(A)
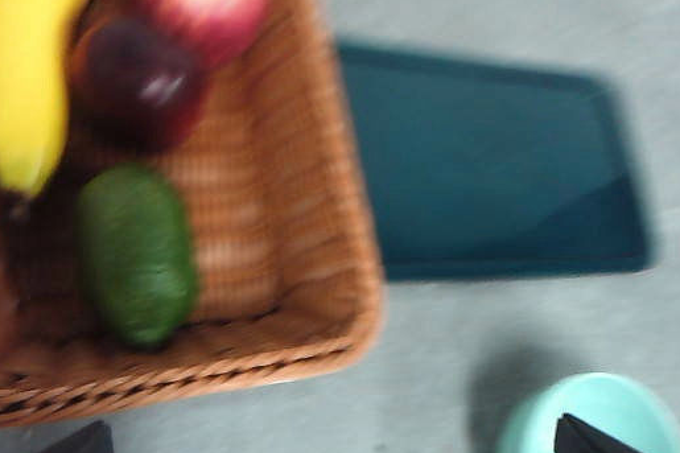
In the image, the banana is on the left.
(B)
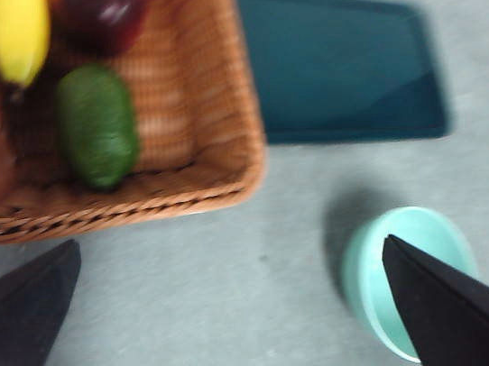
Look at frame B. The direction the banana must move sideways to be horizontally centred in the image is right.
